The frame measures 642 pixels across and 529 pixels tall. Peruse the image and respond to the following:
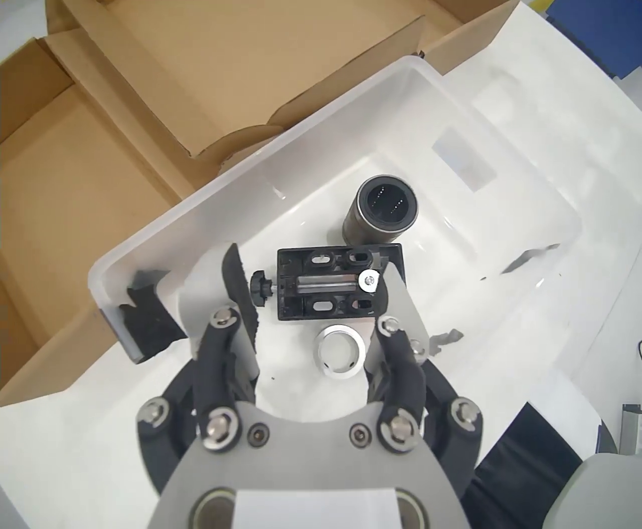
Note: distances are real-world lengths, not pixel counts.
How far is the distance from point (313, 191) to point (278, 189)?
56 millimetres

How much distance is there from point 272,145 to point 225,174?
0.126 ft

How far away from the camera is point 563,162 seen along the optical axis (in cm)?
28.9

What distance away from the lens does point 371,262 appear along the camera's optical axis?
19.9 centimetres

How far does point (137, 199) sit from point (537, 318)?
1.492 feet

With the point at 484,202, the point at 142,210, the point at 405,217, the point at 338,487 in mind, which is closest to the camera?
the point at 338,487

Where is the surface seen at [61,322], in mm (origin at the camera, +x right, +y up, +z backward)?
(-246, -55, -221)

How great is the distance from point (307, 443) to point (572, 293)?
366 mm

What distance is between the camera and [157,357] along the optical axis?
0.224 metres

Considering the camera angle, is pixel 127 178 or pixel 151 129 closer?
pixel 151 129

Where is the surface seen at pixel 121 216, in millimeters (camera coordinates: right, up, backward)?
(-201, 54, -245)

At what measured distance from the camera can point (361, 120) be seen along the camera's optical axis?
0.212 m

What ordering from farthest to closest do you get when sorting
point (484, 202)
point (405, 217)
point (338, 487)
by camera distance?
1. point (484, 202)
2. point (405, 217)
3. point (338, 487)

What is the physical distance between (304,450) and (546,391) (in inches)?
30.25

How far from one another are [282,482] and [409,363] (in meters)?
0.051

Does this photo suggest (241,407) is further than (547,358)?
No

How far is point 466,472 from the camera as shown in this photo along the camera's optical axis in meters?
0.061

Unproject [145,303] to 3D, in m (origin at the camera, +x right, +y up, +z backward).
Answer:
(-0.117, -0.026, -0.166)

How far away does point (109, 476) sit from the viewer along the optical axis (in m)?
0.202

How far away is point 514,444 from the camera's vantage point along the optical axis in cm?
54.5

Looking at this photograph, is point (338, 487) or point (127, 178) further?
point (127, 178)

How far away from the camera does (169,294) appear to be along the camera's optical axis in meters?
0.217

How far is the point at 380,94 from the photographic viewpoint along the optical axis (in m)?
0.198
